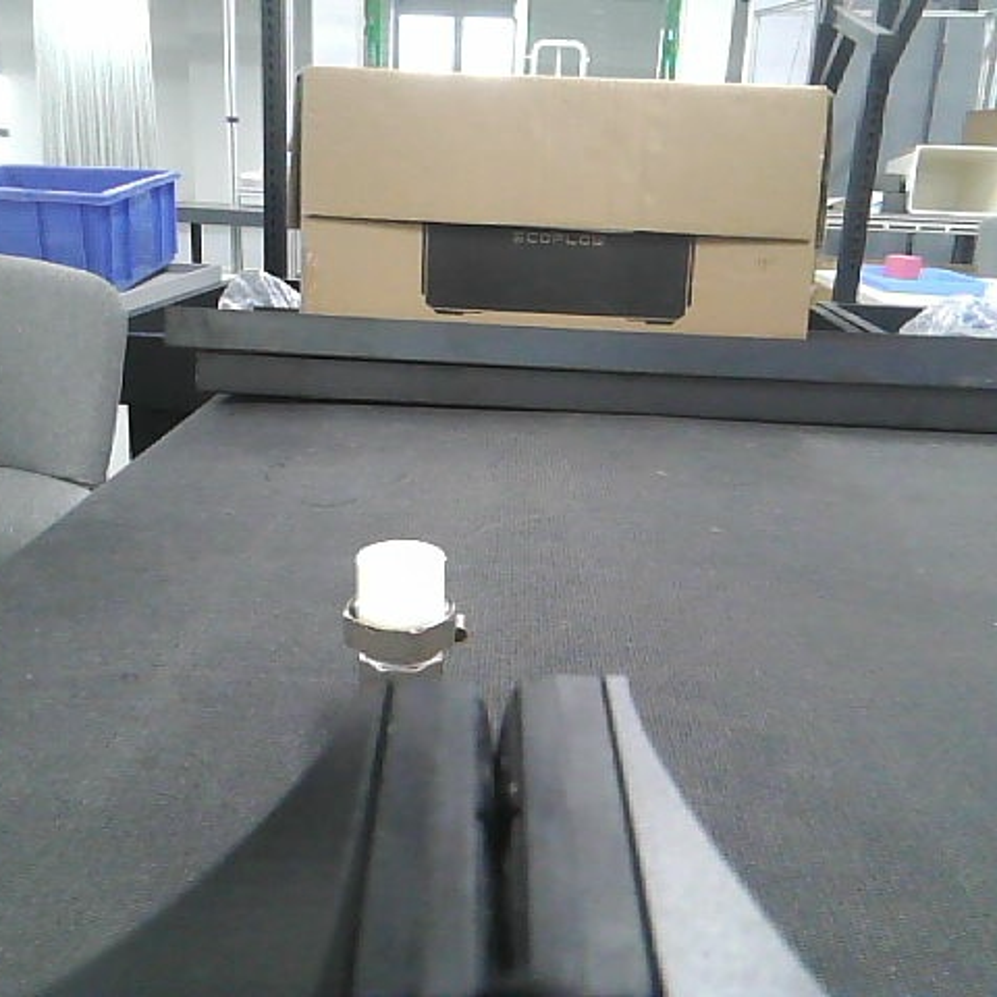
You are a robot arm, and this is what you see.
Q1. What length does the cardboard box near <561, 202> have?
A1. 45.9 centimetres

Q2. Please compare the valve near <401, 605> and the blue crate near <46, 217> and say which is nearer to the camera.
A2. the valve

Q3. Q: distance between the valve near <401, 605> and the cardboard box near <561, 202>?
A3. 58.5 centimetres

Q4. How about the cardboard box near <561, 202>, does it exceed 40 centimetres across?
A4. no

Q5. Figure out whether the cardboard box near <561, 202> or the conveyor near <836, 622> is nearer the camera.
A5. the conveyor

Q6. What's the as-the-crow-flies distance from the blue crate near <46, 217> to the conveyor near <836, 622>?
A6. 126.4 centimetres

